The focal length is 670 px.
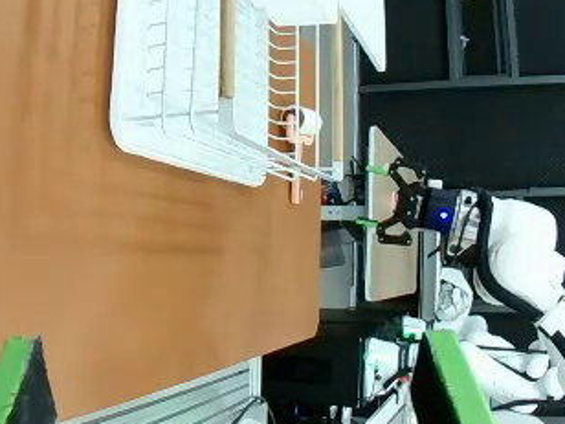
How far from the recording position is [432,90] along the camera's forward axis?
3.657m

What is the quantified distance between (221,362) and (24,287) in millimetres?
389

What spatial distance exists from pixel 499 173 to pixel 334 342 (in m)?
1.940

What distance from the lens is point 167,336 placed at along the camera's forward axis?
0.732m

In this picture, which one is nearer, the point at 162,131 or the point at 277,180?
the point at 162,131

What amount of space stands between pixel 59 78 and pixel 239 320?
469mm

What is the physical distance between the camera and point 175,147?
0.745m

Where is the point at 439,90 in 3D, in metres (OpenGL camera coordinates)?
(0.892, 0.671, -3.644)

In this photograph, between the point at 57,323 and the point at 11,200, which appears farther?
the point at 57,323

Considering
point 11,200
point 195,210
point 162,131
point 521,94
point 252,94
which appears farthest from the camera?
point 521,94

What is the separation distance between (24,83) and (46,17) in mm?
69

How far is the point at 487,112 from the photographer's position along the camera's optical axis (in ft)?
11.661

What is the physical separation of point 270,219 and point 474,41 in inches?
116.60

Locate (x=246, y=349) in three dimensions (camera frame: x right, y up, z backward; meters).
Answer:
(-0.049, -0.195, -0.929)

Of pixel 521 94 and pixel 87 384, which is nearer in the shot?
pixel 87 384

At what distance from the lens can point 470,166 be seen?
356.7 centimetres

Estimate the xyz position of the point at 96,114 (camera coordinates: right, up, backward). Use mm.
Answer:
(-176, 92, -609)

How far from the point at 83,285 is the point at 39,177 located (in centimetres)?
11.4

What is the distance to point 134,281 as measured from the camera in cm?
67.0

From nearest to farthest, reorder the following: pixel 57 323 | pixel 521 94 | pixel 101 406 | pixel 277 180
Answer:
pixel 57 323 → pixel 101 406 → pixel 277 180 → pixel 521 94

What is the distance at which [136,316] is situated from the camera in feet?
2.212

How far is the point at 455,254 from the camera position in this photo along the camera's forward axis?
1.079 m

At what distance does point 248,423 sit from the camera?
115.6 cm
